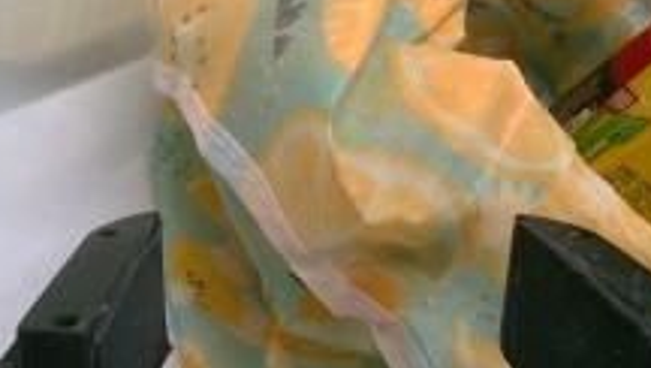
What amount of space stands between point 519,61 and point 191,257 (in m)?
0.203

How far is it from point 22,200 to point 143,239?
0.097 metres

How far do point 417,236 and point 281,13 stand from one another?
0.047 metres

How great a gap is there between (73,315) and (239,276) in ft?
0.373

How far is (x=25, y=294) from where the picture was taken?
16.1 cm

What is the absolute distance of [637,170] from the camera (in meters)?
0.174

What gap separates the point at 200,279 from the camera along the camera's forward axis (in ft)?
0.587

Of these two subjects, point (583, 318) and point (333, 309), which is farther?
point (333, 309)

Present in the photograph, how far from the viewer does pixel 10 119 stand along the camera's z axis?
0.613 ft

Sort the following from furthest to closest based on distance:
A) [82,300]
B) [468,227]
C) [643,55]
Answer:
[643,55]
[468,227]
[82,300]

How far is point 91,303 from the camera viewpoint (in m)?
0.076

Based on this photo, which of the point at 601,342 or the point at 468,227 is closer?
the point at 601,342

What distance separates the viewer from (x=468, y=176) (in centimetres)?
11.1

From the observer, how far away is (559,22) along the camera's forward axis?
30.8 centimetres

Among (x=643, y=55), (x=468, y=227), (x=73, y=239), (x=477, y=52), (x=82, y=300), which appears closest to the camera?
(x=82, y=300)

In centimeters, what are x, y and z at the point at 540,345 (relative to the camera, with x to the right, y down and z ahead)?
(2.9, 2.2, 9.0)

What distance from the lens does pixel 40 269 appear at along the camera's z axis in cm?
16.7

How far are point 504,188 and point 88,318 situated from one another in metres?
0.071

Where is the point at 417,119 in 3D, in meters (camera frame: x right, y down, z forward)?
(0.015, -0.010, 0.112)

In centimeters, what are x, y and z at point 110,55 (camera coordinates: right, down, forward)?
(-7.2, -4.2, 21.8)

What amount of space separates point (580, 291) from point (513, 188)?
0.106ft

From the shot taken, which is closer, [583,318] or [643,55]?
[583,318]

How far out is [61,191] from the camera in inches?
7.17
